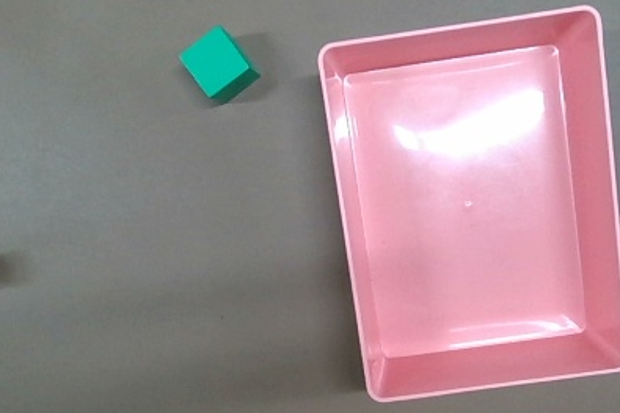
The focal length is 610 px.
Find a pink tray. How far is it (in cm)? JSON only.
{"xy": [471, 145], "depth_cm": 61.5}
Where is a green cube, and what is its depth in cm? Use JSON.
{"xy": [217, 63], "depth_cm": 56.8}
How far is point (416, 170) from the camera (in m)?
0.62
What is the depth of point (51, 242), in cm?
64.4
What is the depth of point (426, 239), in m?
0.63
